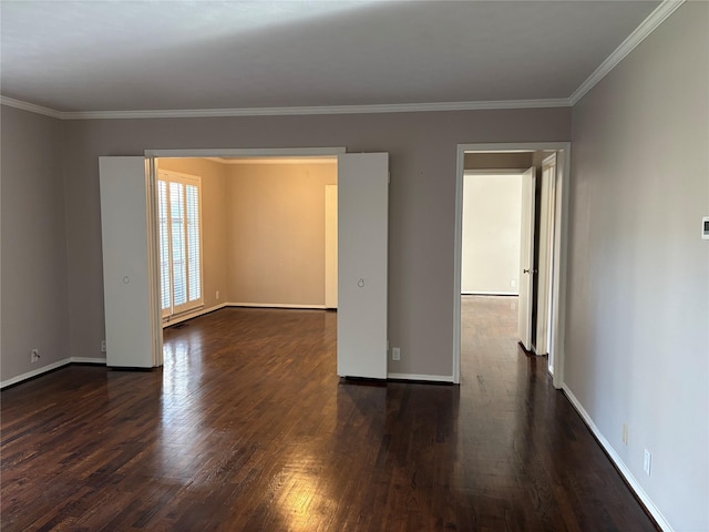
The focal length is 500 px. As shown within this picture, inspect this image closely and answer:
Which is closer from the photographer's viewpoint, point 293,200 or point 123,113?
point 123,113

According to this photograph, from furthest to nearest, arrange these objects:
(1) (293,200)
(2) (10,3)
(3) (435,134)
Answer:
(1) (293,200) → (3) (435,134) → (2) (10,3)

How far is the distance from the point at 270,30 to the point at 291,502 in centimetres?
263

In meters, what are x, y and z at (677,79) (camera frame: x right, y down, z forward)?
(1.54, -0.89, 2.38)

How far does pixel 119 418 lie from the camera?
391 cm

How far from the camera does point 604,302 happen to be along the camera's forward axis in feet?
11.1

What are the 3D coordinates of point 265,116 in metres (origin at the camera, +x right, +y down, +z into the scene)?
(-0.87, -1.46, 4.89)

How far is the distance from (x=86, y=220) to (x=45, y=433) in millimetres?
2457

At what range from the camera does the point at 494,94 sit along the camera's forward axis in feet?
14.0

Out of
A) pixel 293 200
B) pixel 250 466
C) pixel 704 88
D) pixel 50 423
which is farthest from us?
pixel 293 200

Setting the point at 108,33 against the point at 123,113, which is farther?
the point at 123,113

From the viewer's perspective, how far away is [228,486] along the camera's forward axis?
2.89 m

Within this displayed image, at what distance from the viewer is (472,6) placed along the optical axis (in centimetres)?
253

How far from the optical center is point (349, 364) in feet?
15.9

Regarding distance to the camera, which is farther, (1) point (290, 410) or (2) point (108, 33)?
(1) point (290, 410)

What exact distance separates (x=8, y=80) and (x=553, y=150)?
459 cm

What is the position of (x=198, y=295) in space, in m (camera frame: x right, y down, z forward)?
(-2.54, 0.48, 8.16)

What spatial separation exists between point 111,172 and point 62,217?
78cm

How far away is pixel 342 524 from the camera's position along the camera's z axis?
252 cm

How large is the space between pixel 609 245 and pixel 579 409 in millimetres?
1428

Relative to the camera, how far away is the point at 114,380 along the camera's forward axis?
4.86m

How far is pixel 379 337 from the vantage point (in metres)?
4.77

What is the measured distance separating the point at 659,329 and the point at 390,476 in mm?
1700
